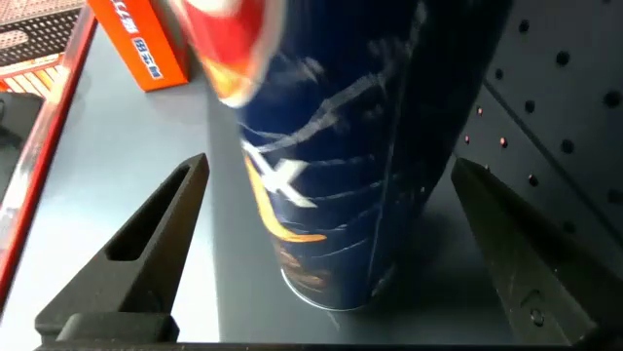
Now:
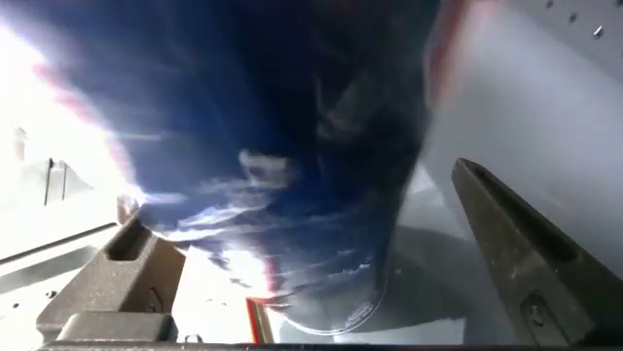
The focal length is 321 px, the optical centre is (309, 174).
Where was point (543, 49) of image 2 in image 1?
hidden
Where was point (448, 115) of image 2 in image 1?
hidden
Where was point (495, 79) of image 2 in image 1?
hidden
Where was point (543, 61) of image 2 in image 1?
hidden
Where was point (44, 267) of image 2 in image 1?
out of view
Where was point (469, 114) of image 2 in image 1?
hidden
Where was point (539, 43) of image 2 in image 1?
hidden
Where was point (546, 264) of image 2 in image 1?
on the gripper
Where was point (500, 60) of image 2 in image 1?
hidden
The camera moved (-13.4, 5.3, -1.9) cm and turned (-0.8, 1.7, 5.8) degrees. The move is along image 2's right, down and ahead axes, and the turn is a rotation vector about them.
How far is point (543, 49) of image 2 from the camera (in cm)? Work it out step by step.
Same point in image 1: hidden, so can't triangulate
Depth by eye ≈ 26.4 cm
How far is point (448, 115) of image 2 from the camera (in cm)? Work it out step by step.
Same point in image 1: hidden, so can't triangulate
Depth by eye ≈ 23.4 cm
